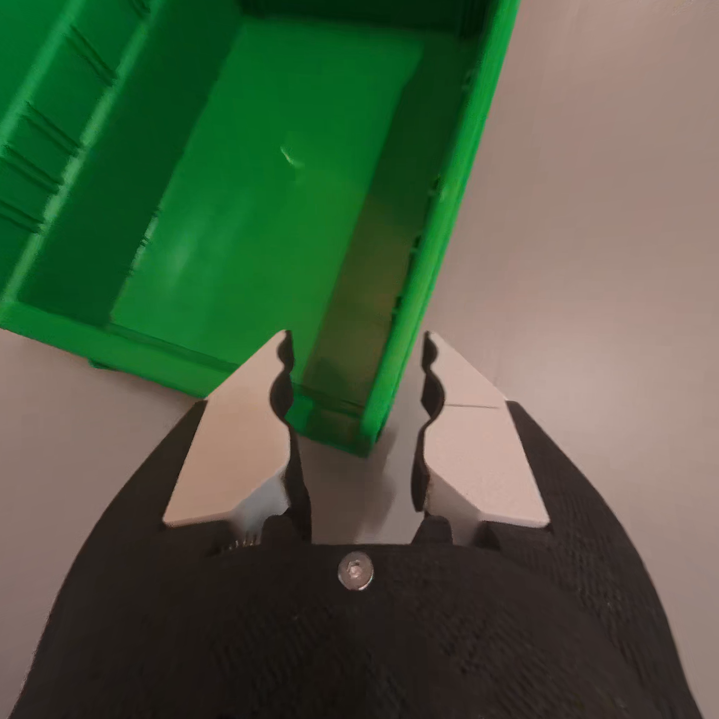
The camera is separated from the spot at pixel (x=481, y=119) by 147 millimetres.
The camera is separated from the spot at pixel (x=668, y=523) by 191 millimetres.
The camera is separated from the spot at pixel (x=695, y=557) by 186 millimetres.
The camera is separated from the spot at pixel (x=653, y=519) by 192 millimetres.
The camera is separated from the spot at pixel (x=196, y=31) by 207 millimetres.
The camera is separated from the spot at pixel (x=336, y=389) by 201 millimetres.
